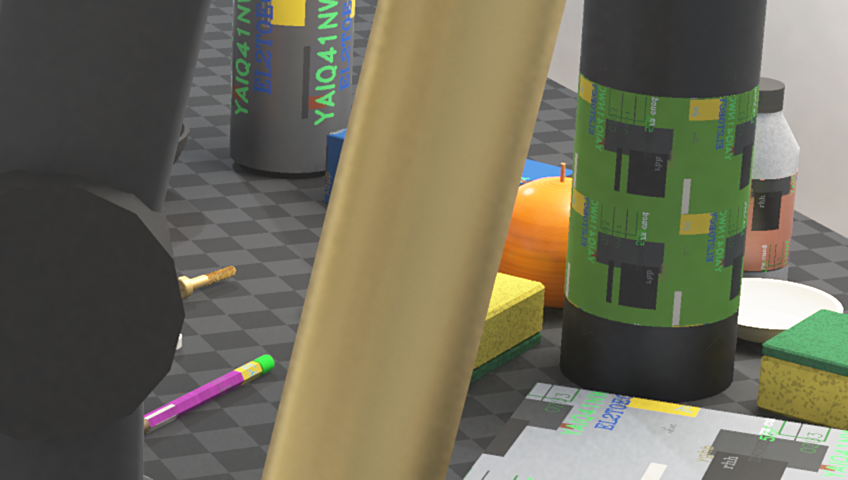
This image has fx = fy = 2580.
In this picture, how far from the camera is pixel [262, 374], in feet? Tell me briefly. -> Roughly 4.2ft from the viewpoint.
In this picture, how far from the camera is the pencil located at [207, 393], in feet? Tell me briefly. -> Roughly 4.0ft from the viewpoint.
In this picture, how far from the camera is the bolt located at [204, 280], in feet? Tell me briefly. -> Roughly 4.5ft from the viewpoint.
In this picture, how far from the camera is pixel [210, 141], in feet? Tell me briefly. -> Roughly 5.5ft from the viewpoint.
In this picture, how far from the camera is pixel [291, 231], in feet? Tell me briefly. -> Roughly 4.9ft from the viewpoint.
In this picture, how far from the camera is pixel [467, 9], in feet? Tell me briefly. -> Roughly 2.0ft from the viewpoint.
how far away is pixel [289, 386] from the pencil located at [207, 393]
I need it in feet. Tell me briefly. -> roughly 1.9ft
